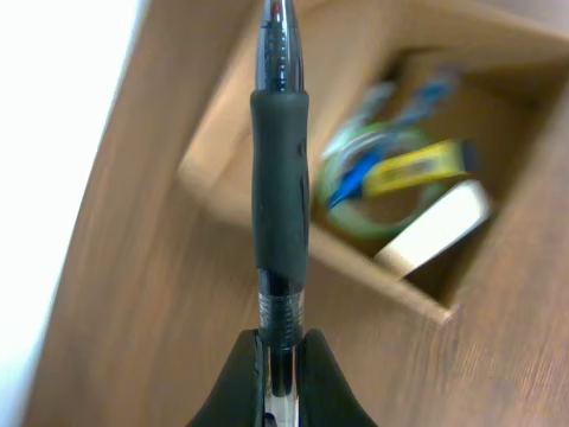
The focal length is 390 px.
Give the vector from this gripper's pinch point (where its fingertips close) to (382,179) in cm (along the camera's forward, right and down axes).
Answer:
(21.7, 7.9, -6.1)

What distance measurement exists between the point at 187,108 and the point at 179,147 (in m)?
0.043

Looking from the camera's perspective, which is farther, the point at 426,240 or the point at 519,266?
the point at 519,266

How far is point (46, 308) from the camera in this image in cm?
45.0

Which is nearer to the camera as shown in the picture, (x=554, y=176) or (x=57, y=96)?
(x=554, y=176)

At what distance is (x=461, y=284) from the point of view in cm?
32.3

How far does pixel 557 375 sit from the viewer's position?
307mm

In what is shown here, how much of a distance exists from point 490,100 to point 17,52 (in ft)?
1.386

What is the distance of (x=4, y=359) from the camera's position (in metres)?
0.416

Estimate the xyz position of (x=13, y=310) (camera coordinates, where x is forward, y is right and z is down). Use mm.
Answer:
(411, -291, 104)

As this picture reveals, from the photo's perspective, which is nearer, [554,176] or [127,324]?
[554,176]

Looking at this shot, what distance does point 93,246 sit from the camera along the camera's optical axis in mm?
440

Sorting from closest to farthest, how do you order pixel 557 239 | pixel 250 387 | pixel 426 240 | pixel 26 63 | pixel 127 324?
pixel 250 387 → pixel 426 240 → pixel 557 239 → pixel 26 63 → pixel 127 324

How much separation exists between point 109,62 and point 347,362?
0.412m

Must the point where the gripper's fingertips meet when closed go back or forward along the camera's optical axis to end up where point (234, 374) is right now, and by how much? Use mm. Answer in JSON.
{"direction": "back", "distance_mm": 25}

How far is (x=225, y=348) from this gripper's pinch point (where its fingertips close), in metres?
0.315

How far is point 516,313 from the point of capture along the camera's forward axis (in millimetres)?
318

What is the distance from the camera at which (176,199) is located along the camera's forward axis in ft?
1.358

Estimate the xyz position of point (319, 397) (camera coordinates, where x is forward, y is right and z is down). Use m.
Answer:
(0.062, 0.006, 0.030)

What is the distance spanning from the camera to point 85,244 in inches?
17.43

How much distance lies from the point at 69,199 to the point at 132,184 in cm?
7.9

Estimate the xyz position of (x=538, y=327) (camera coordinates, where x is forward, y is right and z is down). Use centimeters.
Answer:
(31.3, 21.0, 9.5)

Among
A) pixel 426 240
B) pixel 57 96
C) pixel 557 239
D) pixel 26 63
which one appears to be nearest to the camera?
pixel 426 240

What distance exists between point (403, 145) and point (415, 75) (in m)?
0.086

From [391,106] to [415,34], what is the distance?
6.7cm

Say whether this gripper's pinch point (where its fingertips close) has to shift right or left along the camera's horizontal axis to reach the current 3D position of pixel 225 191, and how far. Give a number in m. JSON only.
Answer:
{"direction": "left", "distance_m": 0.060}

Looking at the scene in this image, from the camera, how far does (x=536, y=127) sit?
0.323m
